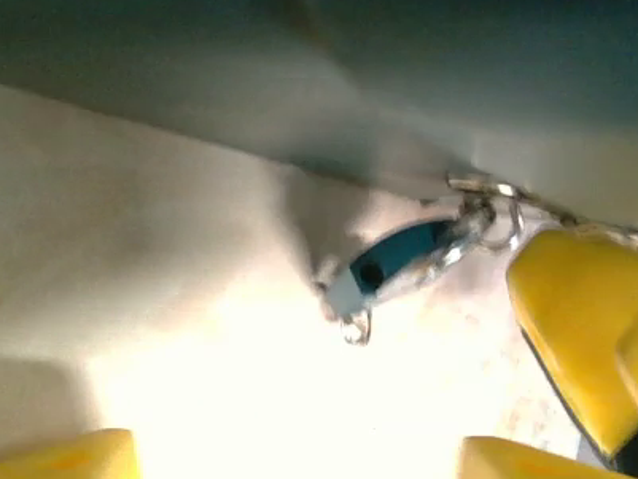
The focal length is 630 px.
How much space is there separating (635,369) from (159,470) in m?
0.082

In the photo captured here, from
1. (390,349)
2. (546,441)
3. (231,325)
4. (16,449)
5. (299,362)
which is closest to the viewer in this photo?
(16,449)

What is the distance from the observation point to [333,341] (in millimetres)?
157

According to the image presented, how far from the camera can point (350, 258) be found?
0.511ft

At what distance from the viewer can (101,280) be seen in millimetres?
93

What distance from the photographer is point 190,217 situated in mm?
107

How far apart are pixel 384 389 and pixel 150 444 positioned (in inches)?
3.68

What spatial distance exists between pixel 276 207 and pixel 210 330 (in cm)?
2.8

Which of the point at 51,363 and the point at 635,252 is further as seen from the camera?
the point at 635,252

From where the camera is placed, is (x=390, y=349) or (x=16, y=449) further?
(x=390, y=349)

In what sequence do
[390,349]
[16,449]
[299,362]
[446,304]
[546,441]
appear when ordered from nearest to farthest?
[16,449]
[299,362]
[390,349]
[446,304]
[546,441]

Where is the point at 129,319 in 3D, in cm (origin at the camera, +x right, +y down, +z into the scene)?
(-3.0, 1.3, 9.9)

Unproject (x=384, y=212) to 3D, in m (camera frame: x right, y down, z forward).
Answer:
(0.017, -0.007, 0.167)

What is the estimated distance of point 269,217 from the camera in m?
0.126

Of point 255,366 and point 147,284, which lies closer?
point 147,284

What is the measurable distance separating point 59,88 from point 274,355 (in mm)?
79

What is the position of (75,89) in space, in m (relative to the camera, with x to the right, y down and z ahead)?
(-0.030, -0.018, 0.075)

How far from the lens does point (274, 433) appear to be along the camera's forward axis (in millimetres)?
142

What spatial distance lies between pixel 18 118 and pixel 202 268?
0.044 metres

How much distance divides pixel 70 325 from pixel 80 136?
2.8cm

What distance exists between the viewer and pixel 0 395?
83mm

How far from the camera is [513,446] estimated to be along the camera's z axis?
0.088 m

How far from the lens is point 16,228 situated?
8.0 centimetres
